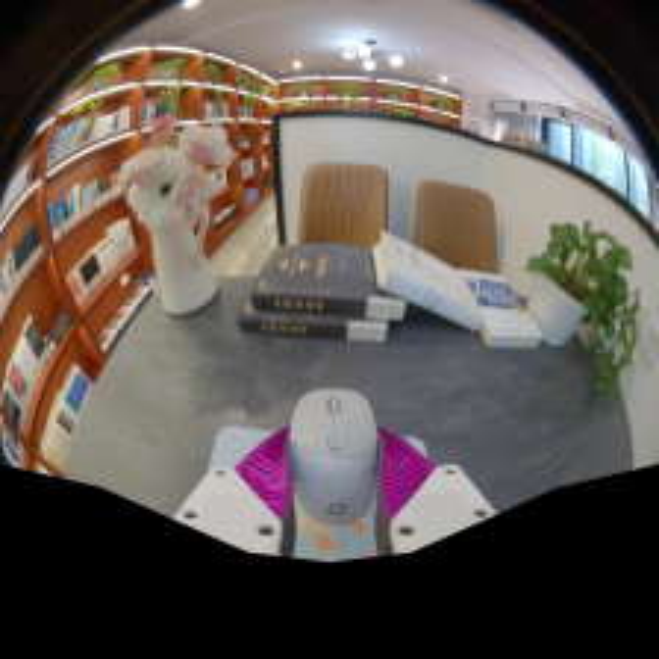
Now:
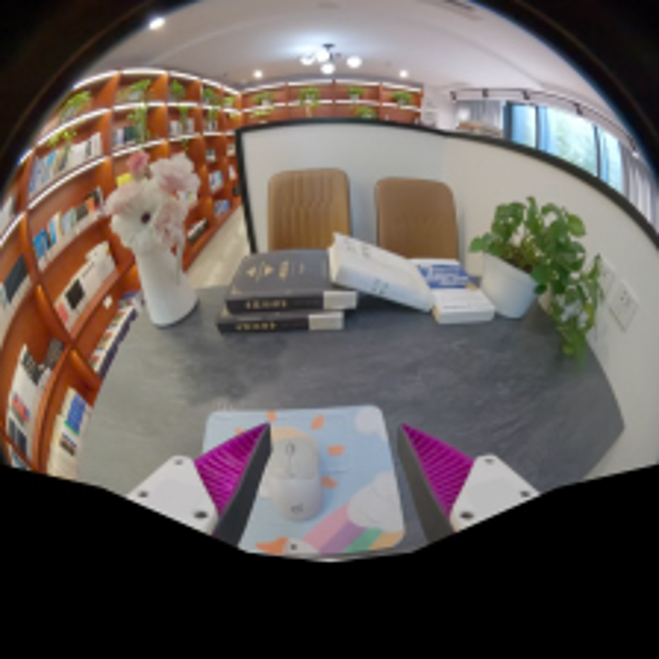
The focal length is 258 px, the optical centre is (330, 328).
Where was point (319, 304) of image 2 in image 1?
[360, 311]
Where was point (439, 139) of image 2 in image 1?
[482, 148]
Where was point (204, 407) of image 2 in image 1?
[214, 418]
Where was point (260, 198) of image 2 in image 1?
[294, 188]
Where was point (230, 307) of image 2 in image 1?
[256, 302]
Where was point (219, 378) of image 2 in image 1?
[235, 385]
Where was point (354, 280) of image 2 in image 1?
[404, 288]
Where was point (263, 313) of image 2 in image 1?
[294, 314]
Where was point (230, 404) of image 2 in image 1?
[246, 419]
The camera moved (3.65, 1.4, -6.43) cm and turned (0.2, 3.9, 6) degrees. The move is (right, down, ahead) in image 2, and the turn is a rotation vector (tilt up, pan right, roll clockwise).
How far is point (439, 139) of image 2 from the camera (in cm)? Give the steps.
Same point in image 1: (482, 148)
Lens distortion: too large to triangulate
Estimated depth ≈ 103.5 cm
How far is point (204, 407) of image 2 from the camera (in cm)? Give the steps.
Same point in image 1: (214, 418)
Lens distortion: too large to triangulate
Estimated depth ≈ 34.8 cm
